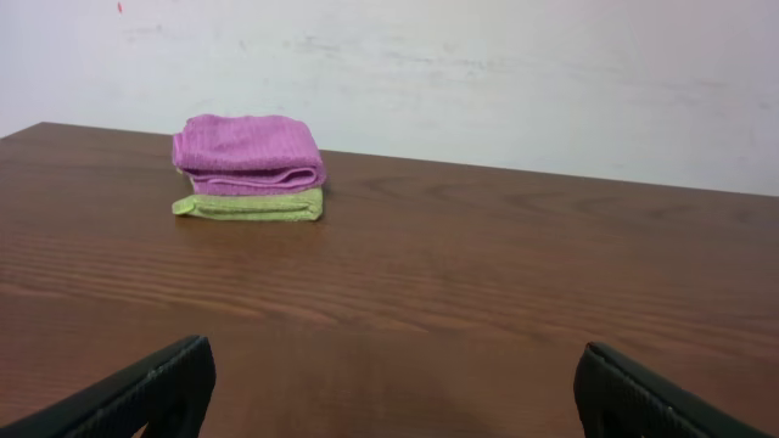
Horizontally speaking, does the purple cloth @ (247, 156) need to move left or right to be in the middle of the image?

Right

To move the purple cloth @ (247, 156) onto the spot where the lime-green cloth @ (282, 207) is, which way and how far in camera left/right, up/down and forward/back? Report lengths in inches.

Right: 1.4 inches / down: 2.2 inches / forward: 0.3 inches

Is the purple cloth @ (247, 156) narrow enough for a 10 inches grip? Answer yes or no.

Yes

